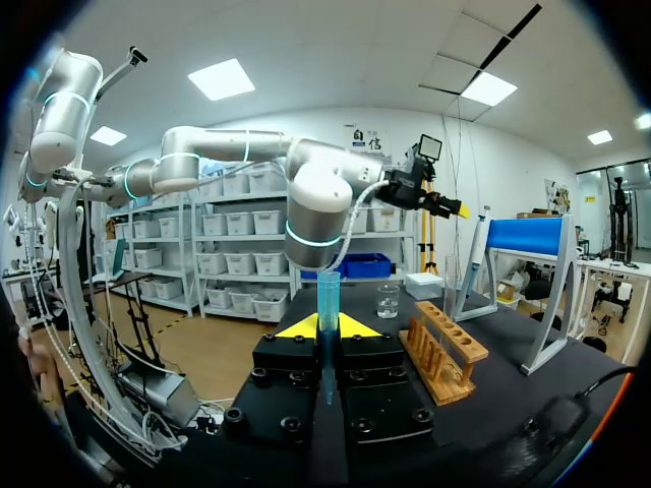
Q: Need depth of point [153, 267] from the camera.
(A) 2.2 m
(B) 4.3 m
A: (A) 2.2 m
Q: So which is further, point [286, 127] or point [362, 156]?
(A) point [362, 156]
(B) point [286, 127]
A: (B) point [286, 127]
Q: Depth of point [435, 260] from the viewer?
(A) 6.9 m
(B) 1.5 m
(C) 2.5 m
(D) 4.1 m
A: (C) 2.5 m
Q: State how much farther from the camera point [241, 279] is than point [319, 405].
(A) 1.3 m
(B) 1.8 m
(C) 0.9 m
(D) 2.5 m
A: (B) 1.8 m
